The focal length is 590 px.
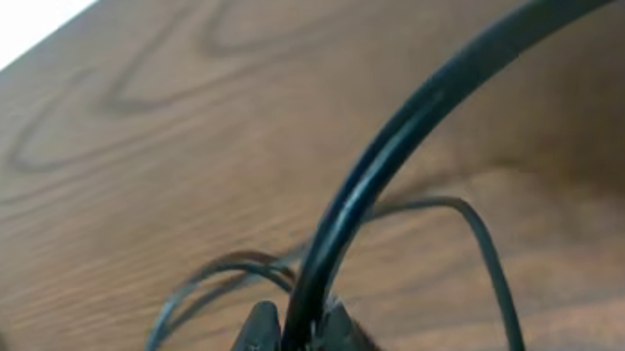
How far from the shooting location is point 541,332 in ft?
0.809

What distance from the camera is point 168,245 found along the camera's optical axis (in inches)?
14.08

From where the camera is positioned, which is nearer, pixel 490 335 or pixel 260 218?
pixel 490 335

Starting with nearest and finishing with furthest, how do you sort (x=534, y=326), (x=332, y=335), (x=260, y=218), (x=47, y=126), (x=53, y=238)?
(x=332, y=335)
(x=534, y=326)
(x=260, y=218)
(x=53, y=238)
(x=47, y=126)

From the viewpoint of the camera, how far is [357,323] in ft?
0.939

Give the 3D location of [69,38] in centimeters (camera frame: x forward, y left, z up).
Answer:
(47.1, 20.2, 11.4)

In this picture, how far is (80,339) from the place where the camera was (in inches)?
14.71

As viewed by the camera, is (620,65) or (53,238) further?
(53,238)

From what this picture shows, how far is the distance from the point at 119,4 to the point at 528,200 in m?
0.343

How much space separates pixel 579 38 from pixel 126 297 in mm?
291

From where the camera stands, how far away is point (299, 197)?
12.61 inches

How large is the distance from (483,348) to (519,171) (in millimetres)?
79

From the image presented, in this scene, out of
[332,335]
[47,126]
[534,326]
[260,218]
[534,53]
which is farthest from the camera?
[47,126]

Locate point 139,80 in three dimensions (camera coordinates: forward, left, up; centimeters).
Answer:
(41.2, 12.5, 6.9)

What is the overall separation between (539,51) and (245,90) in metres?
0.170

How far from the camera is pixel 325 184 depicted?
0.315 metres

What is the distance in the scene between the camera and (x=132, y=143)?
1.306 feet

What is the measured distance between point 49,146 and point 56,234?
75 mm

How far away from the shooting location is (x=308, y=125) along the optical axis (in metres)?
0.330

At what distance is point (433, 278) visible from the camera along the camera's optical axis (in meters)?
0.274

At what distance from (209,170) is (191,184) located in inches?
0.61

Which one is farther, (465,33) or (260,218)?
(260,218)

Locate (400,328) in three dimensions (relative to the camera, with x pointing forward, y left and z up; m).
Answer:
(0.275, -0.040, -0.070)
